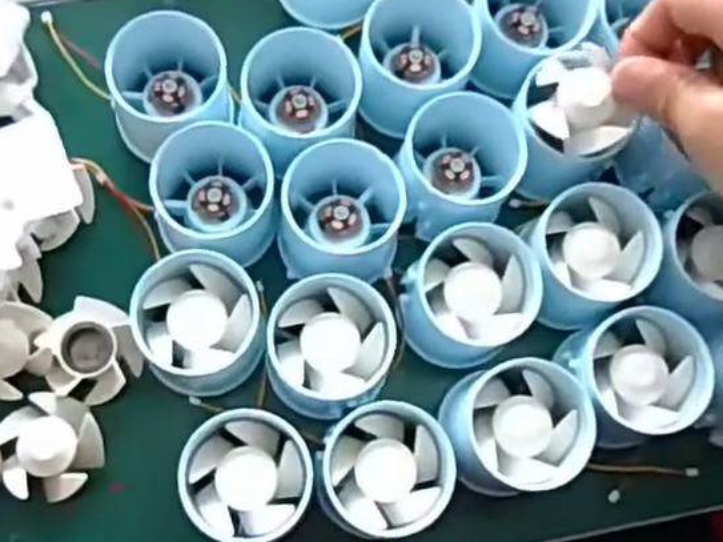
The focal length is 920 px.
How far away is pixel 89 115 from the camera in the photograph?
43.2 centimetres

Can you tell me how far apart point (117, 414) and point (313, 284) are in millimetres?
106

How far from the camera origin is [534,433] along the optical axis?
37.6 centimetres

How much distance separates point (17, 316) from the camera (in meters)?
0.39

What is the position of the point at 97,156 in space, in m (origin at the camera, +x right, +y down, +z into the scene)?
(-0.125, -0.054, 0.430)

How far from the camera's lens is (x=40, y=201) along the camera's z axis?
387 mm

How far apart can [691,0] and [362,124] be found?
0.16 meters

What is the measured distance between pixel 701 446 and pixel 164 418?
0.781 ft

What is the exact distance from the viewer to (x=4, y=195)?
0.38 metres

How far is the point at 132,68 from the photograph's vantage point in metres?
0.42

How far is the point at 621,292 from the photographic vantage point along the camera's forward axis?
39.5cm

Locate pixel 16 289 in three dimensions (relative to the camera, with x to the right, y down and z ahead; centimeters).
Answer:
(-15.4, 0.8, 40.2)

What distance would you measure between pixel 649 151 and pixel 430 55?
0.353 ft

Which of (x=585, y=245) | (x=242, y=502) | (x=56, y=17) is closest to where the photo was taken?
(x=242, y=502)

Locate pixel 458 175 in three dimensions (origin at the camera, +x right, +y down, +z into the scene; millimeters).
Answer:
(43, -43, 413)

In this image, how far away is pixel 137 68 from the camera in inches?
16.77

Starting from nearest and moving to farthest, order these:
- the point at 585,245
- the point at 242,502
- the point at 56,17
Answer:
the point at 242,502 → the point at 585,245 → the point at 56,17

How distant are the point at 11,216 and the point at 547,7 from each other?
10.53 inches

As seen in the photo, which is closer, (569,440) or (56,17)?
(569,440)

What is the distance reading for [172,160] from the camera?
1.364 feet

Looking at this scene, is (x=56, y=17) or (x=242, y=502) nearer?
(x=242, y=502)

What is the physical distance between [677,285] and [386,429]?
136mm
